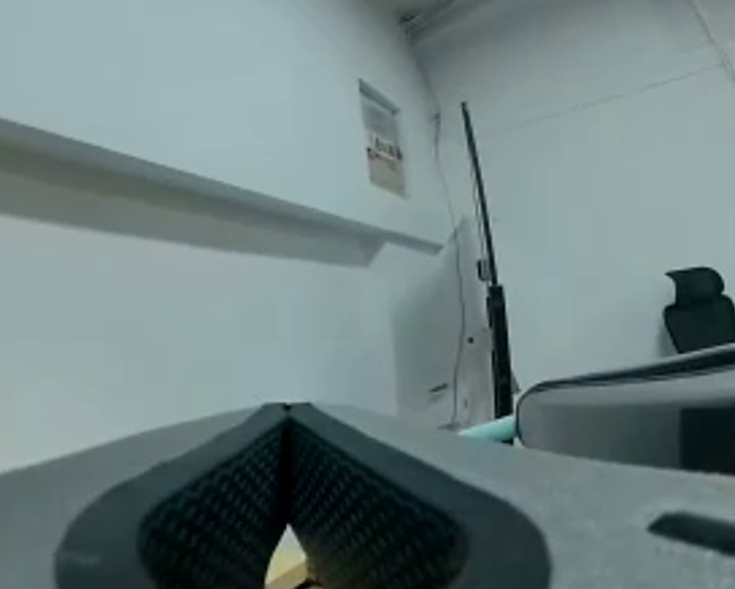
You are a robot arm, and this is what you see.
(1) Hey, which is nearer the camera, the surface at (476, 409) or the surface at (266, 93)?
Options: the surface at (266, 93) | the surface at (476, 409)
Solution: the surface at (266, 93)
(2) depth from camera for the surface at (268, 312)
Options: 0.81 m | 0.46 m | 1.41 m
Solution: 1.41 m
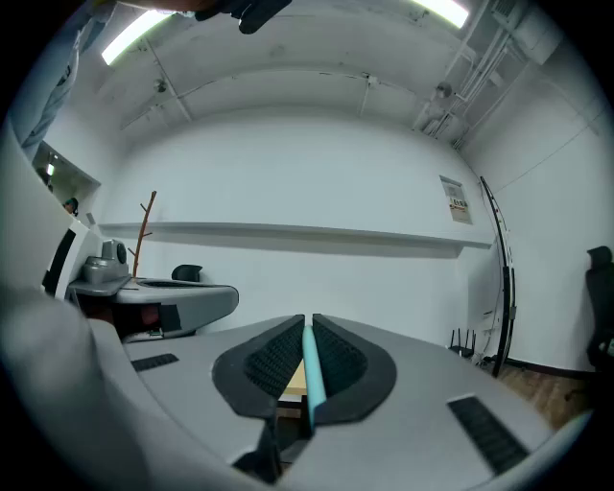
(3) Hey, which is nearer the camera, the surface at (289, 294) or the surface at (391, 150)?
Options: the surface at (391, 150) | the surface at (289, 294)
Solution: the surface at (289, 294)
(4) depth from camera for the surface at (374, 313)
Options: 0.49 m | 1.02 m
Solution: 1.02 m
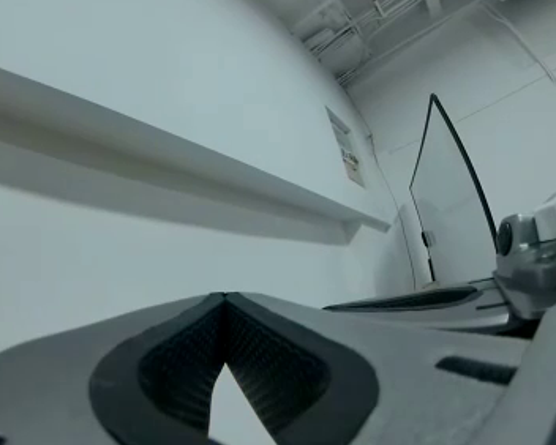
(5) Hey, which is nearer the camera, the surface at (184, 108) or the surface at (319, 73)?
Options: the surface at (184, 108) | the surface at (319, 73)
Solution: the surface at (184, 108)
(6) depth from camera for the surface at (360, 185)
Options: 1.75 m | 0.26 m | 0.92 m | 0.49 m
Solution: 1.75 m
